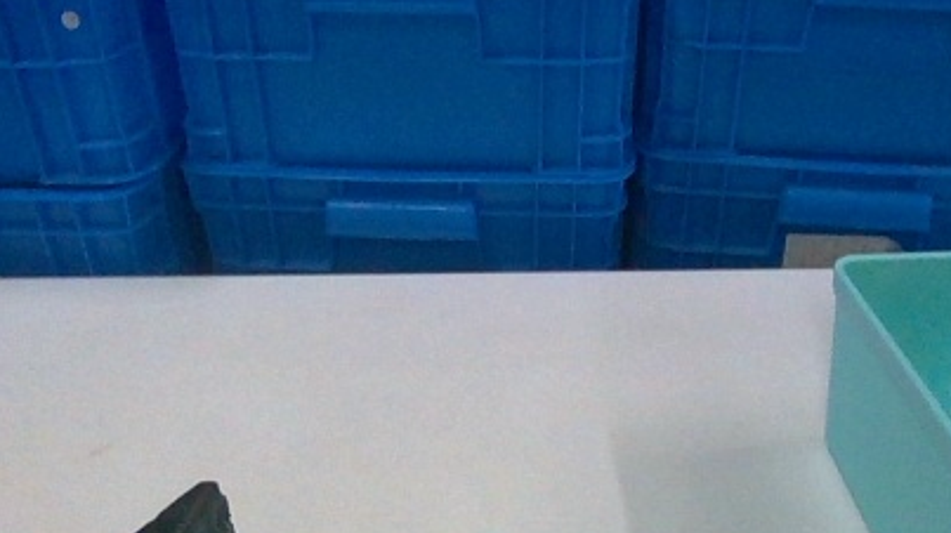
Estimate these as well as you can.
### Is it a move to the right to line the TCP up with the blue box at (902, 446)? Reply YES or NO.
YES

### How much more forward travel do the fingers need to be level with the blue box at (902, 446)? Tell me briefly.
0.227 metres ahead.

